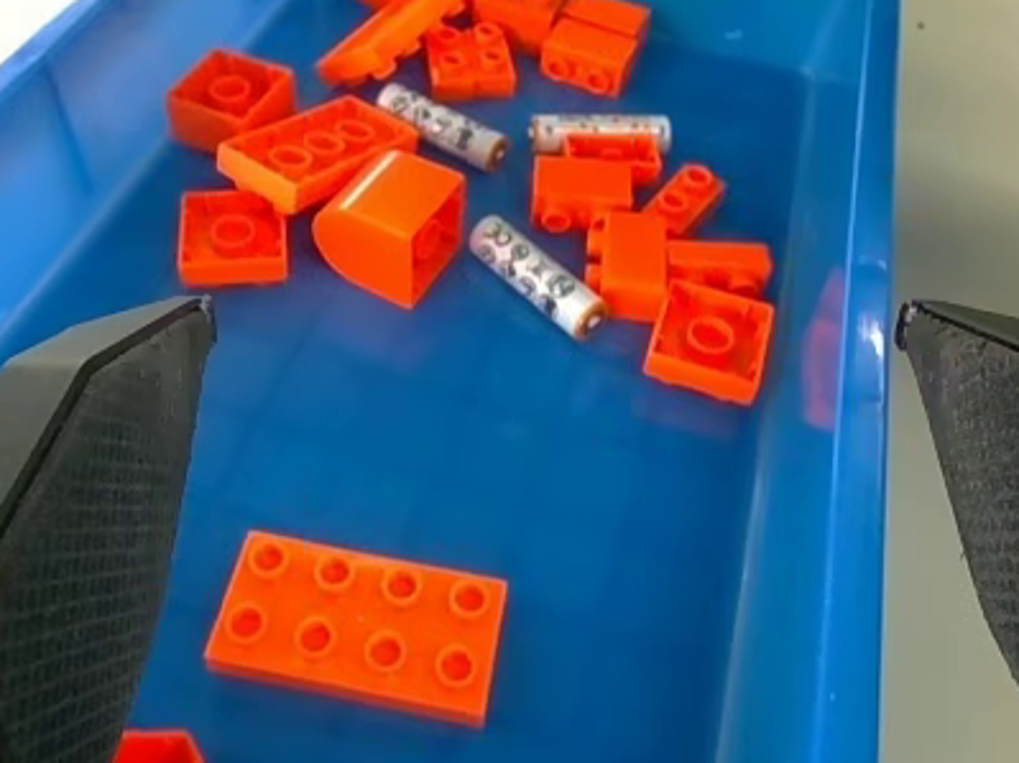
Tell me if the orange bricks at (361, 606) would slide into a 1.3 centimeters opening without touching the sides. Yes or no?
no

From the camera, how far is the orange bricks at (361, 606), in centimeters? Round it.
about 21 centimeters

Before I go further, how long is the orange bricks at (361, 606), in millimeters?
about 59 millimeters

